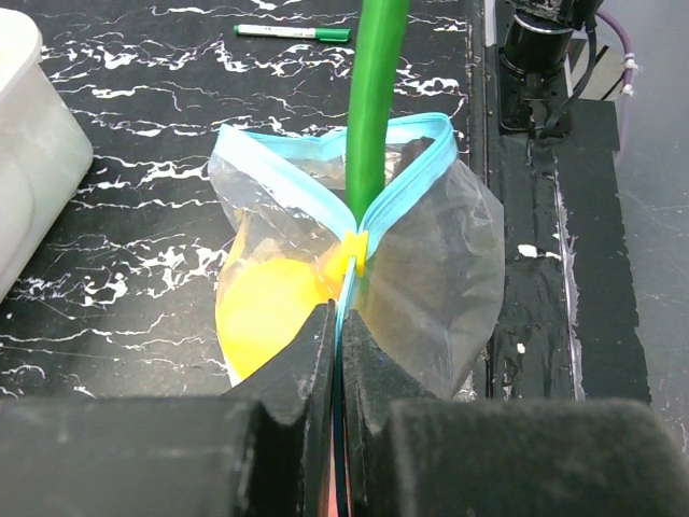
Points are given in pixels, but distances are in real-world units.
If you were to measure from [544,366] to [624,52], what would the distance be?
0.37 meters

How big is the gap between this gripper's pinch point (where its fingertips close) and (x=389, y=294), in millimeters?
31

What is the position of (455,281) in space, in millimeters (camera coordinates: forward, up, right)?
(203, -10, 49)

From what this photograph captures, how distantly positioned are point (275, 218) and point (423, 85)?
0.38m

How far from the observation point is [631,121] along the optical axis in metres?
0.46

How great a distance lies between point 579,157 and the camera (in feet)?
1.47

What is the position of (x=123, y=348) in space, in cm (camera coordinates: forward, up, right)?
(39.6, -7.7, -18.9)

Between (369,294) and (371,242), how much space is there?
1.8 cm

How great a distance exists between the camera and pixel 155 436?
0.03 meters

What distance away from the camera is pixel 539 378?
1.191ft

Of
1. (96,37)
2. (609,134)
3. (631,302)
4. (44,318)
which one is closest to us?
(631,302)

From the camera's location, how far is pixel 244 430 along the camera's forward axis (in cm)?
4.1

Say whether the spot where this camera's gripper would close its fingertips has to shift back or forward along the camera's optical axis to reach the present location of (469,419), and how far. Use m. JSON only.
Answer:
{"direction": "back", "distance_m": 0.116}

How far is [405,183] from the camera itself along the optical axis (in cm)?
16.7

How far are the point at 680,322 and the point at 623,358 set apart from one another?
6.1 cm

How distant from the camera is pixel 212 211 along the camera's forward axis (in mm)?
450

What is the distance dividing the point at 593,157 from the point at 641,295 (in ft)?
0.47

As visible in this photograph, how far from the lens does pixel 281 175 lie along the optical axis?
0.17 meters

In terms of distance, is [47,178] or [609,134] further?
[609,134]

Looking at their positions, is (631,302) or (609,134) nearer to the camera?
(631,302)

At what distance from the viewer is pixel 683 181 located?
0.43 meters

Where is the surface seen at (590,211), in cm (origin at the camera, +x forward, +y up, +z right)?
(42.0, 4.2, 22.3)

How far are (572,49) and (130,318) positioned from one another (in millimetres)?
525

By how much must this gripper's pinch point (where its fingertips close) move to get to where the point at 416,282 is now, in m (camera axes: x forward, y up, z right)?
(0.037, 0.011, 0.030)

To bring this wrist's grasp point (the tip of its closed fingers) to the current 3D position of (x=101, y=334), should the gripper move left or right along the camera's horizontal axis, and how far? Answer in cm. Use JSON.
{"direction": "left", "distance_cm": 21.0}

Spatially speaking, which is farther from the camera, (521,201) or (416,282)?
(521,201)

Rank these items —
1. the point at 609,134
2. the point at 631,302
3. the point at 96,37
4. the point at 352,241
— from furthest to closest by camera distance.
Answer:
the point at 96,37, the point at 609,134, the point at 631,302, the point at 352,241
